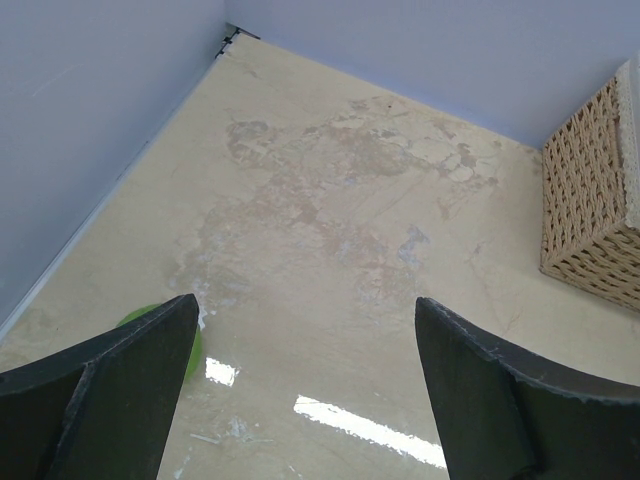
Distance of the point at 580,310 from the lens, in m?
I'd estimate 0.489 metres.
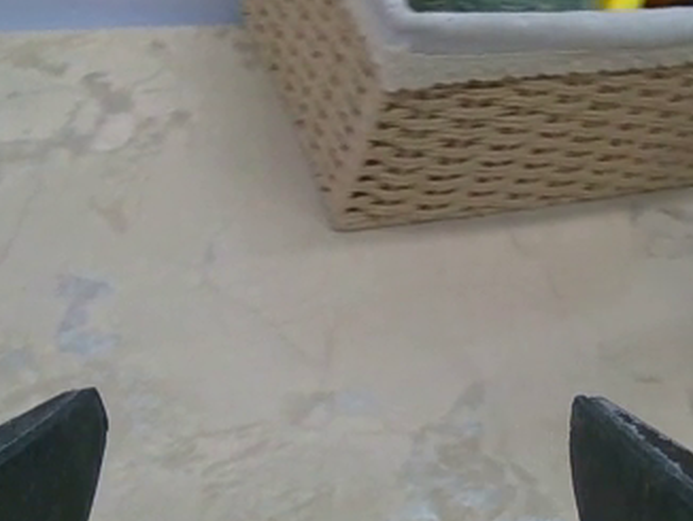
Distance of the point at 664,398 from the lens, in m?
I'd estimate 0.541 metres.
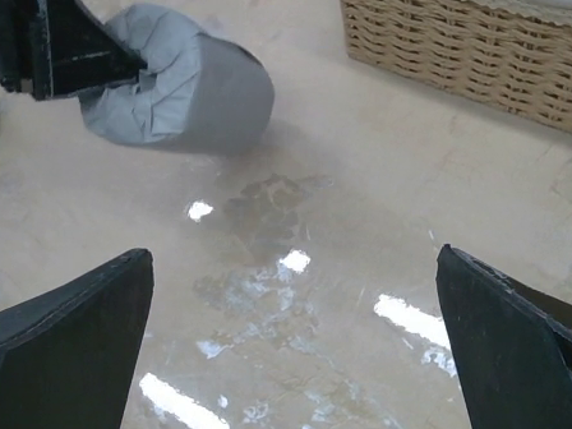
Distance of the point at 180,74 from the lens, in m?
I'd estimate 0.332 metres.
